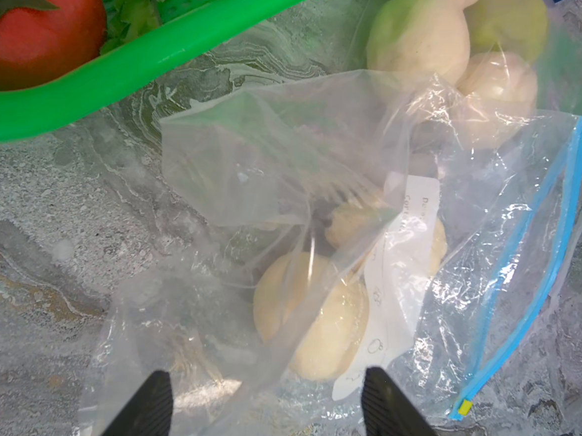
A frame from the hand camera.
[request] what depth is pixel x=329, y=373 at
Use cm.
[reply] Around 20.5 cm
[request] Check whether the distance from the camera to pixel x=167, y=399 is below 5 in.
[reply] Yes
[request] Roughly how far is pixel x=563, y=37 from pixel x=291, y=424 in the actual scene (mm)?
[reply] Around 473 mm
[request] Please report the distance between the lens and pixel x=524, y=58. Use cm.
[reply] Around 28.4 cm
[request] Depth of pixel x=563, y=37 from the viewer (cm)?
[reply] Around 38.7 cm
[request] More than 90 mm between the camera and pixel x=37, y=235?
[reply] Yes
